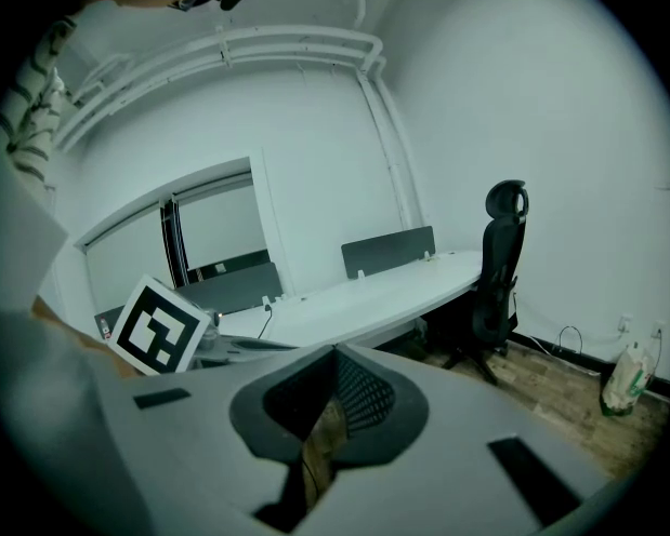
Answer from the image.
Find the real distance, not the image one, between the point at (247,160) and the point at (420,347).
202.9 cm
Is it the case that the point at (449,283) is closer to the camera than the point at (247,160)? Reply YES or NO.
YES
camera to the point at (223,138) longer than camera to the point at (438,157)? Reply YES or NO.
NO
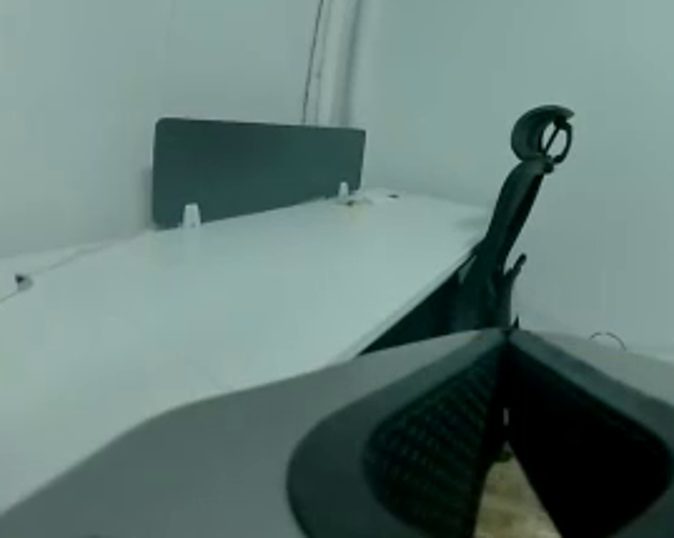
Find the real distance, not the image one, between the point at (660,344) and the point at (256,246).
152.6 cm
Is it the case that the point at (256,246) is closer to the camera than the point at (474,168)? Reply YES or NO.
YES
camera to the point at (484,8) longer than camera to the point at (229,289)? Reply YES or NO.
YES
